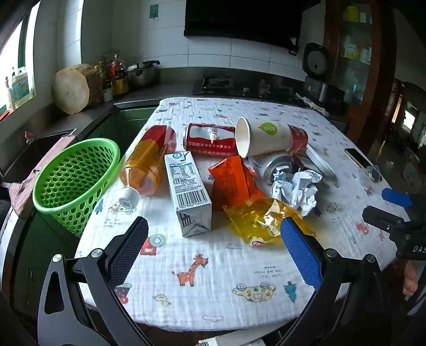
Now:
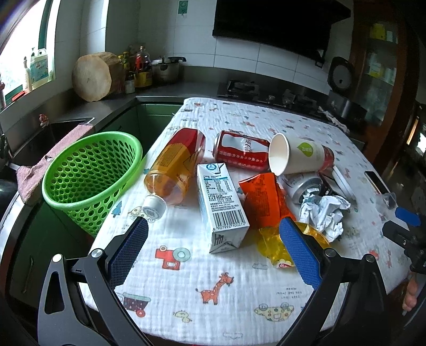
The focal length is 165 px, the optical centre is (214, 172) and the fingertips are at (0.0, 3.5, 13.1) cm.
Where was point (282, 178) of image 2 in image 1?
[252, 161]
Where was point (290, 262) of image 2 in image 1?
[262, 240]
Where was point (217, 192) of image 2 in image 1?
[181, 177]
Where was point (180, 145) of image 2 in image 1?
[149, 140]
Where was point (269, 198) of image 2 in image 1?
[237, 179]
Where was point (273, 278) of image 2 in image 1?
[249, 257]
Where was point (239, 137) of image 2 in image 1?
[206, 127]
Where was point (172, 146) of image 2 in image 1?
[142, 142]
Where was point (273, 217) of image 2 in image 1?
[242, 196]
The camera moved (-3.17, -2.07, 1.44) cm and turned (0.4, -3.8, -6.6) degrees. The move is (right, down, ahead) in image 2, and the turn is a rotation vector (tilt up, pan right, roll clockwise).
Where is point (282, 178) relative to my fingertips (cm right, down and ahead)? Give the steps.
In image 1: (252, 161)
Lens distortion: too large to triangulate
Depth ≈ 27.8 cm
Right of the camera ≈ 12.3 cm
Down from the camera ≈ 1.2 cm
From the fingertips = (right, down, depth) - fingertips = (12.3, 1.2, 27.8) - (0.0, 3.5, 13.1) = (12.3, -2.3, 14.7) cm
Would the fingertips close on that exact spot? no
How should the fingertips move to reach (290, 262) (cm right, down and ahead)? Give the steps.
In image 1: (262, 240)
Lens distortion: too large to triangulate
Depth ≈ 16.2 cm
Right of the camera ≈ 9.1 cm
Down from the camera ≈ 10.9 cm
From the fingertips = (right, down, depth) - fingertips = (9.1, 10.9, 16.2) - (0.0, 3.5, 13.1) = (9.1, 7.4, 3.1) cm
Would the fingertips close on that exact spot? no
